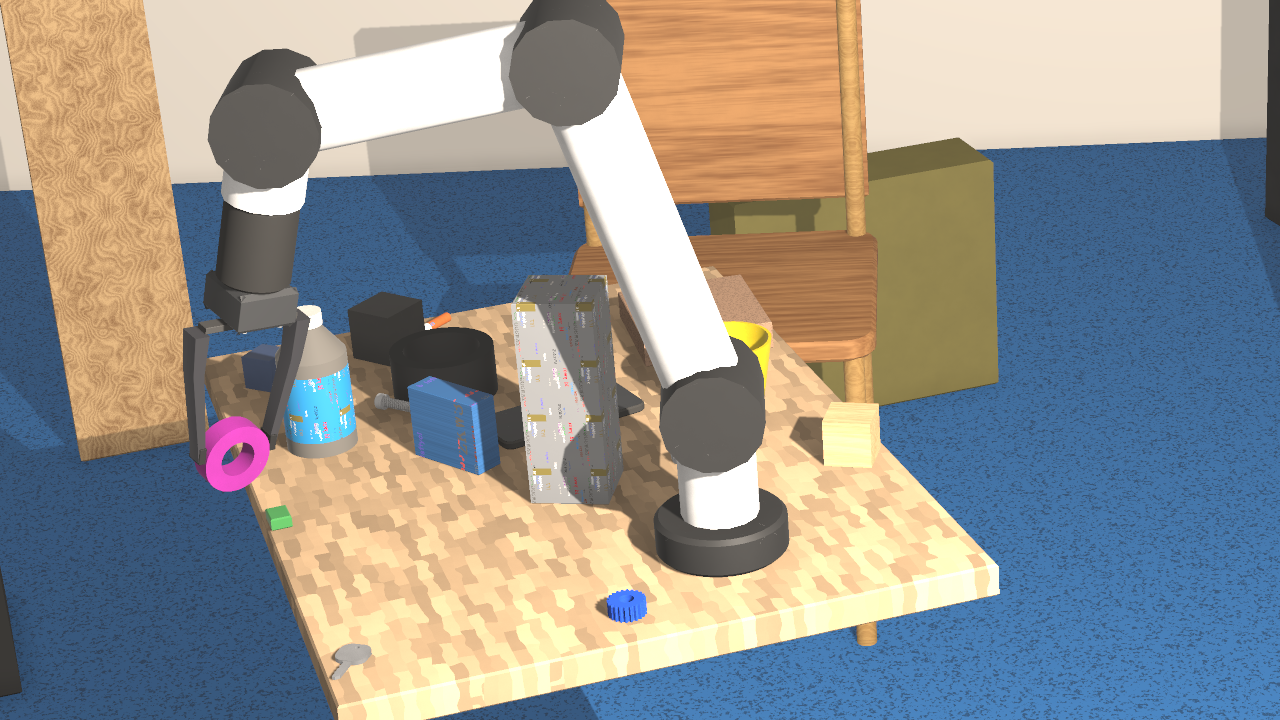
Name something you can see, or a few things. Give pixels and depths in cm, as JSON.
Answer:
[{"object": "cube", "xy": [383, 325], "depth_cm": 268.0}]

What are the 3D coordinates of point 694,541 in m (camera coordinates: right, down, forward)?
(0.046, 0.152, 2.219)

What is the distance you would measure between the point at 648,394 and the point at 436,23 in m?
3.04

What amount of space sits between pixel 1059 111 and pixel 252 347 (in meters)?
1.76

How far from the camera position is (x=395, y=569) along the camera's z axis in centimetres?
228.6

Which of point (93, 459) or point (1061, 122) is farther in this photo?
point (1061, 122)

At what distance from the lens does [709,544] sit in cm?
221.4

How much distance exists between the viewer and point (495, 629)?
2.17m

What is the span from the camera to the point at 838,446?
2.40m

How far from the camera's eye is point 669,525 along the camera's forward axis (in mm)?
2246

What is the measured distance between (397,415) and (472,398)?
174 millimetres

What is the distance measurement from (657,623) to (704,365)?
0.21m

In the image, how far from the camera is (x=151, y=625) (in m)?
3.87

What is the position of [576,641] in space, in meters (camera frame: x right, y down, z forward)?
(-0.051, 0.228, 2.146)

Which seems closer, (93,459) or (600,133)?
(600,133)

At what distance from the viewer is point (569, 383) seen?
7.635ft

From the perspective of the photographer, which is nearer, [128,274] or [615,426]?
[615,426]

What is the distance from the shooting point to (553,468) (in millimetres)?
2365
